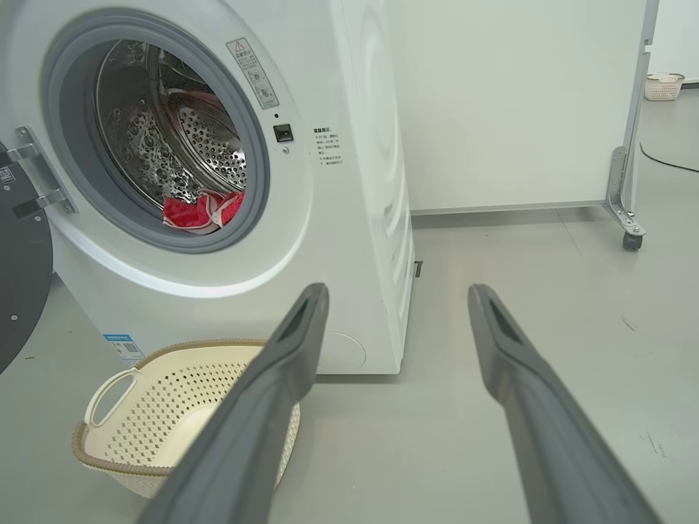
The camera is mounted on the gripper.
Seen from the camera, of pixel (601, 347) and pixel (264, 136) the further one is pixel (601, 347).
A string stretched from pixel (101, 196) to pixel (582, 189) would measure one hundred centimetres.
Between pixel (652, 100) and pixel (439, 225), the lens is nearest to pixel (439, 225).
A straight line from pixel (264, 136) to pixel (652, 100) would be two hundred nineteen centimetres long.
Relative to the camera, pixel (582, 189) sits at a depth of eighty-seven centimetres.
Comparing how far pixel (619, 143) and pixel (101, 196) are from the camera, the farther is pixel (619, 143).
Between pixel (619, 143) and pixel (601, 347), the distance is fifty-two centimetres.
